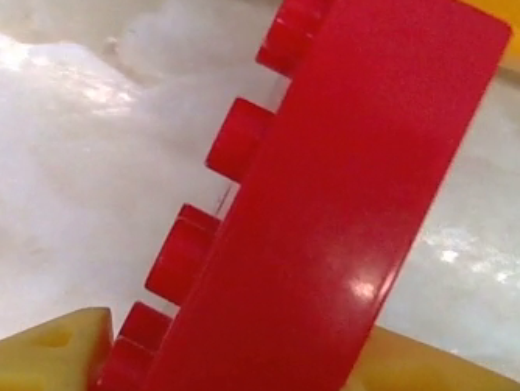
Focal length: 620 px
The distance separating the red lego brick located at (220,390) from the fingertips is 2.7 centimetres.
